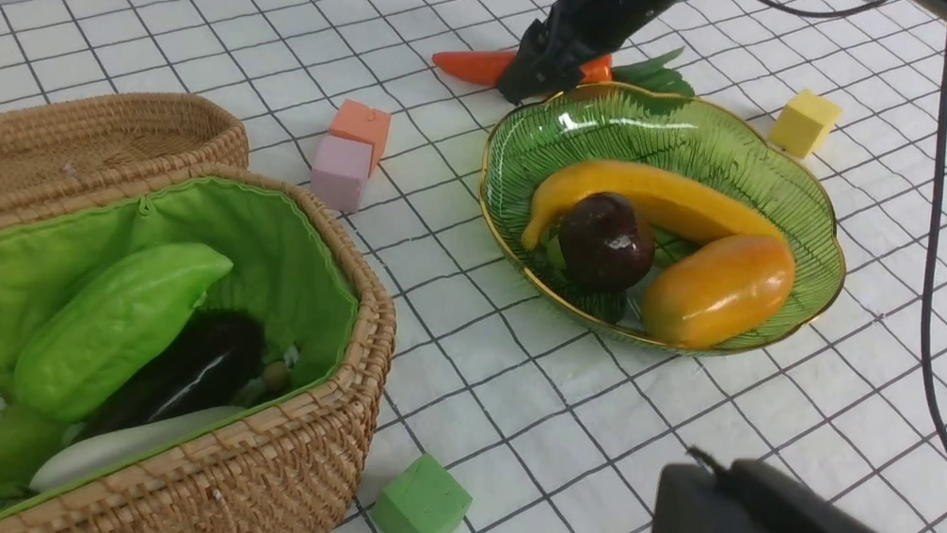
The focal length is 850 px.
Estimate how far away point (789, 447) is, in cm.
52.6
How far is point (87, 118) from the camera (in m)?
0.538
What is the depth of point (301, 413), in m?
0.354
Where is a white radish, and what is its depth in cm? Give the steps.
Location: (124, 441)
Edge pixels: (32, 478), (227, 405)
Span in the image = sqrt((227 - 32)^2 + (478 - 405)^2) = 208 px
Real span: about 9.5 cm
Distance from the camera = focal length * real span / span in the image = 850 * 9.5 / 208 = 38.8 cm
